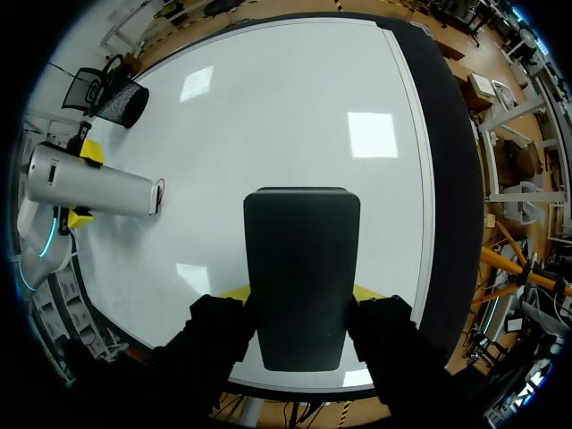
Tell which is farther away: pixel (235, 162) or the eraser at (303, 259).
Pixel (235, 162) is further away.
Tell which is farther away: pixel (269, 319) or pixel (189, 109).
Pixel (189, 109) is further away.
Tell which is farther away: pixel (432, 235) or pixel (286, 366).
Pixel (432, 235) is further away.
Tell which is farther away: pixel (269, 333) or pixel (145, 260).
Pixel (145, 260) is further away.
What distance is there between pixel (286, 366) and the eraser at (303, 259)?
Around 7.8 cm, point to point.
